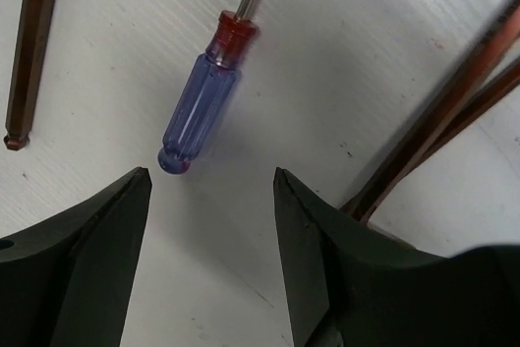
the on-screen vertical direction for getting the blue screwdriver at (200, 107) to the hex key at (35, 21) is up
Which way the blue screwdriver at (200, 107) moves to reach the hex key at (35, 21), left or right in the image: left.
